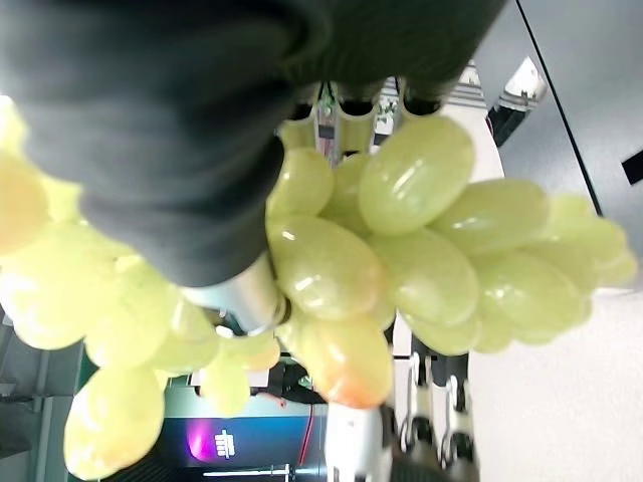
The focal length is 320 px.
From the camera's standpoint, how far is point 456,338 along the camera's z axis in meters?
0.098

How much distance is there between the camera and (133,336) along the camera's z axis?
0.311 ft

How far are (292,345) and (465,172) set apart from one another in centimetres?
6.8

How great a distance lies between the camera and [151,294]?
0.095 meters

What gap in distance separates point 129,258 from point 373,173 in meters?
0.076

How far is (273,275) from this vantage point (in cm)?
8.4

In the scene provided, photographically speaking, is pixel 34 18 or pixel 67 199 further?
pixel 67 199

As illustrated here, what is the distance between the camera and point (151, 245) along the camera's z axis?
0.200ft

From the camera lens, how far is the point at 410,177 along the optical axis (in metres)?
0.082

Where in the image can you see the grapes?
[402,241]

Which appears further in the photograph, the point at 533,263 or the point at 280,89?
the point at 533,263

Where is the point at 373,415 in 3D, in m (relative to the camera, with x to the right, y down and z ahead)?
(0.041, 0.098, 0.197)

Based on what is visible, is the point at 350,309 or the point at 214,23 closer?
the point at 214,23

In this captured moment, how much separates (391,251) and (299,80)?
0.051 m

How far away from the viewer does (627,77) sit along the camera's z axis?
0.390 metres

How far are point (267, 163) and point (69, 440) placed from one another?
0.109m

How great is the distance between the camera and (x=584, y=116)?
0.452 m

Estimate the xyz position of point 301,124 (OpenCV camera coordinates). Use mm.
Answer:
(-2, -52, 126)
